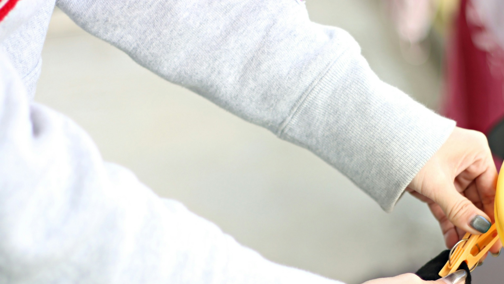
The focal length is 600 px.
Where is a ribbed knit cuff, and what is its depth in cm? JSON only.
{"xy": [367, 129], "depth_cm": 46.2}
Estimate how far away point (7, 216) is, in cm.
30.7
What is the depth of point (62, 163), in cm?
32.2
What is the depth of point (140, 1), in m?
0.47
